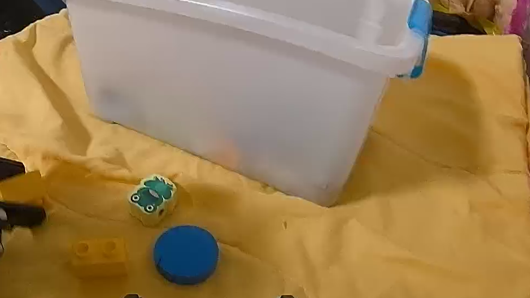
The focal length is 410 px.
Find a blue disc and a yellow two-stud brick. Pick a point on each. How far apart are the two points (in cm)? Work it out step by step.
Blue disc: pixel (186, 261), depth ≈ 23.1 cm
Yellow two-stud brick: pixel (99, 257), depth ≈ 21.8 cm
Gap across the image ≈ 4.8 cm
Depth gap = 23.1 − 21.8 = 1.3 cm
Total distance = √(gap across the image² + depth gap²) = √(4.8² + 1.3²) = 5.0 cm
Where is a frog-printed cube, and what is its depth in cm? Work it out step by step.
Pixel: (152, 195)
Opposite edges: (137, 217), (169, 179)
Size in the image = √((169 − 137)² + (217 − 179)²) = 50 px
Real size ≈ 3.3 cm
Distance = focal length × real size / size in the image = 410 × 3.3 / 50 = 27.1 cm
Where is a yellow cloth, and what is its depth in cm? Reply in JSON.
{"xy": [406, 224], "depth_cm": 27.4}
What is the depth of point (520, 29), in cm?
35.1
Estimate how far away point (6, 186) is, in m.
0.244
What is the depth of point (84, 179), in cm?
27.9
